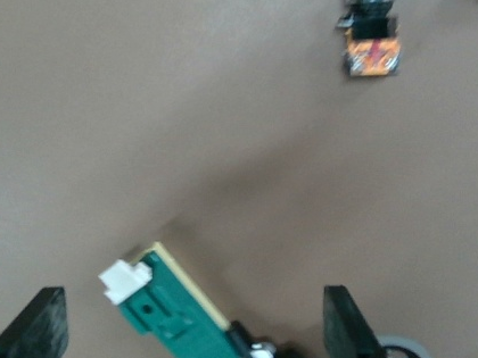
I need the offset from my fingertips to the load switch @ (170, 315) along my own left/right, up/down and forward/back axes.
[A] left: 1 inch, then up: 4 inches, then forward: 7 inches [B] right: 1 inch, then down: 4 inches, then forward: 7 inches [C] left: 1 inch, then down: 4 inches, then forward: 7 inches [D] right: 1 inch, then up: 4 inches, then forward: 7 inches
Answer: [C] left: 1 inch, then down: 4 inches, then forward: 7 inches
